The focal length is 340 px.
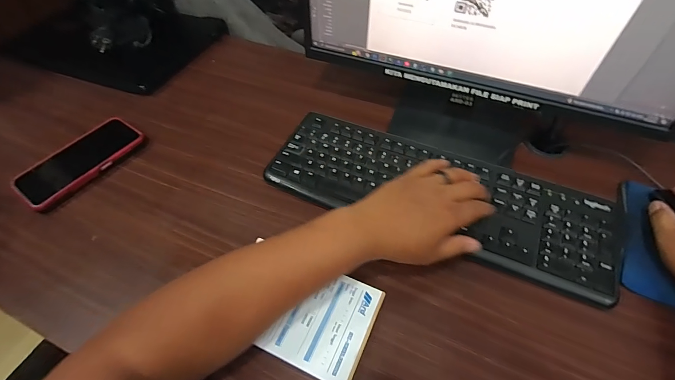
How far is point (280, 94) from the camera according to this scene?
0.621m

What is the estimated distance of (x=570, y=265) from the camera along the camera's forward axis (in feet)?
1.236

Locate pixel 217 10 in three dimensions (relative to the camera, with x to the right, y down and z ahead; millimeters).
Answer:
(-255, -383, 717)

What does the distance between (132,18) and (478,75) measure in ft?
2.218

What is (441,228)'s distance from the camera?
13.34 inches

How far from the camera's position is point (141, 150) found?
1.743 ft

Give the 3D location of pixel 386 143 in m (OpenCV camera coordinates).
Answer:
(0.072, -0.068, 0.495)

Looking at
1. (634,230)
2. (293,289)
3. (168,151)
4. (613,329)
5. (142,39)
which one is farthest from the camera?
(142,39)

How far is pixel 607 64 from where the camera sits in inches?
15.25

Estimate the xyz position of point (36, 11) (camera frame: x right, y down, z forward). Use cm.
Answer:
(-77.3, -45.7, 86.5)

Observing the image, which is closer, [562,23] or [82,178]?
[562,23]

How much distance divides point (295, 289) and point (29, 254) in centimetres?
35.1

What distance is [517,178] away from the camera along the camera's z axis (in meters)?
0.452

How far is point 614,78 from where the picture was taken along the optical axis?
39.5 centimetres

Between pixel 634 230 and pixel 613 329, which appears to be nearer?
pixel 613 329

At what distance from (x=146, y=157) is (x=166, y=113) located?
9.2 centimetres

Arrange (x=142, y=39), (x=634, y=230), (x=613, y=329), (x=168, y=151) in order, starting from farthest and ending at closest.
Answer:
(x=142, y=39)
(x=168, y=151)
(x=634, y=230)
(x=613, y=329)

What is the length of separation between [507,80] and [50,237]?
0.625 metres

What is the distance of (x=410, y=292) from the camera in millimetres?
378

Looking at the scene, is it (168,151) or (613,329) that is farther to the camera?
(168,151)

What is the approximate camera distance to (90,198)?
0.469 meters

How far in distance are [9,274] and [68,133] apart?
0.247 m

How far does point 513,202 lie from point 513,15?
0.729 ft
